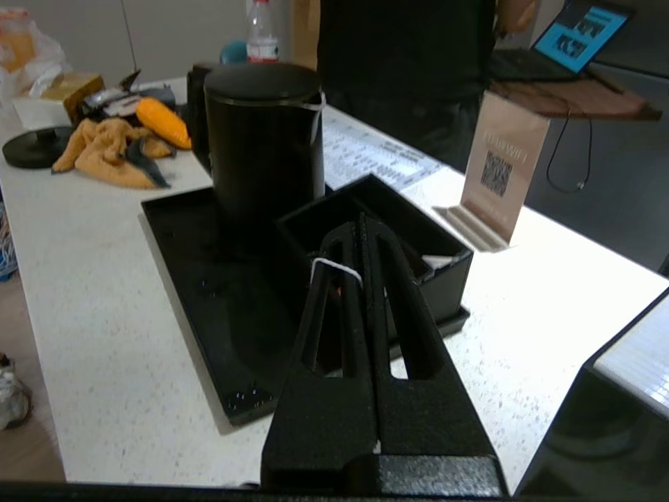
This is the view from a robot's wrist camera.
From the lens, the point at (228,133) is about 43.9 cm away.
